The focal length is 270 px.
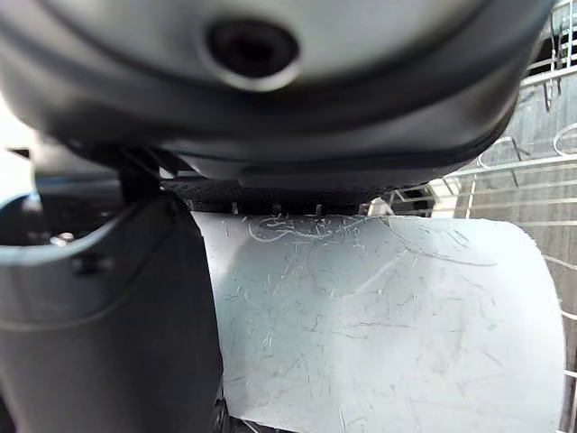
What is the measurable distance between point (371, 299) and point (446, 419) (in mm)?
37

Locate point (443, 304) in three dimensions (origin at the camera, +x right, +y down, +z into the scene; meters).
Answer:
(0.046, 0.023, 0.081)

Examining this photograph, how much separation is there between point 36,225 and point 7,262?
0.038ft

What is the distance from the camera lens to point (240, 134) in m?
0.054

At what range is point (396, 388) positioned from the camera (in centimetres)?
7.9

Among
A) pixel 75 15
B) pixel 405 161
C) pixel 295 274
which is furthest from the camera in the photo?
pixel 295 274

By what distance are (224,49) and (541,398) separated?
0.364 ft

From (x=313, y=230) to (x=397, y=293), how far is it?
0.033 metres

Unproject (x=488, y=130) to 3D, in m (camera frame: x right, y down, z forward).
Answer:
(0.046, -0.022, 0.063)

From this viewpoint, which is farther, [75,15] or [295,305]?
[295,305]

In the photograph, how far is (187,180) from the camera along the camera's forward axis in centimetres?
7.5

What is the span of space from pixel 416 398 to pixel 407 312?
24 mm

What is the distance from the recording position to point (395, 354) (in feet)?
0.265

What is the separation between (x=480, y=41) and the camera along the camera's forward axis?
4.1 centimetres

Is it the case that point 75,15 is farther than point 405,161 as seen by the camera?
No

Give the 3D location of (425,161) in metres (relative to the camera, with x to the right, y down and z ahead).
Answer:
(0.033, -0.016, 0.066)

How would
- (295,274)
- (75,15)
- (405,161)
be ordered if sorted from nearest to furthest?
(75,15), (405,161), (295,274)

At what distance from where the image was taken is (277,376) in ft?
0.278

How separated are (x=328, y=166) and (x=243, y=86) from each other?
28 mm

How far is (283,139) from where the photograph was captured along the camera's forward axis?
5.6 centimetres

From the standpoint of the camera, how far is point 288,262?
0.091 m

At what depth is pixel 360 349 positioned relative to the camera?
8.2 centimetres

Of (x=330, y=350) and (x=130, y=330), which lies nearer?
(x=130, y=330)
